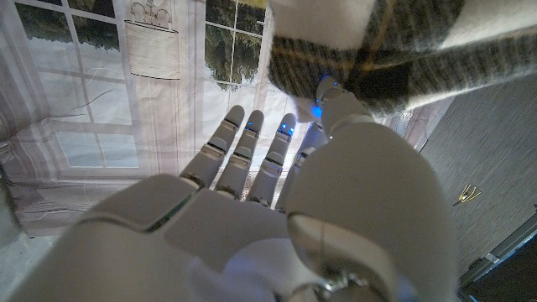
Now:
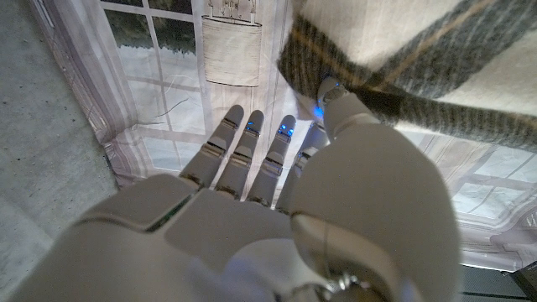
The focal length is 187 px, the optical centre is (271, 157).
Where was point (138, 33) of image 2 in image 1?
[54, 27]
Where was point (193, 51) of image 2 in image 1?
[117, 48]
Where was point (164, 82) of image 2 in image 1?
[85, 74]
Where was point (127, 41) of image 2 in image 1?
[40, 34]
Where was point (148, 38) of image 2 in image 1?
[66, 33]
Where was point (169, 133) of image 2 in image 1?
[90, 126]
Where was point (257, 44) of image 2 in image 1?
[175, 46]
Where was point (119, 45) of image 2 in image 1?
[30, 37]
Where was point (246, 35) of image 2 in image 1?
[165, 38]
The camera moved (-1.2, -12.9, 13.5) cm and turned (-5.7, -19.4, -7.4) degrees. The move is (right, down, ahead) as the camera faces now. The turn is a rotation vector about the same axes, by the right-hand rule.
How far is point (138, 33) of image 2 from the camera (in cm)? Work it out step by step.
Match in image 1: (54, 27)
Lens distortion: small, but non-square pixels can throw off triangulation
Depth ≈ 36.6 cm
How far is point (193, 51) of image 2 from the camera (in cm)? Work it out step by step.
Match in image 1: (117, 48)
Lens distortion: small, but non-square pixels can throw off triangulation
Depth ≈ 37.5 cm
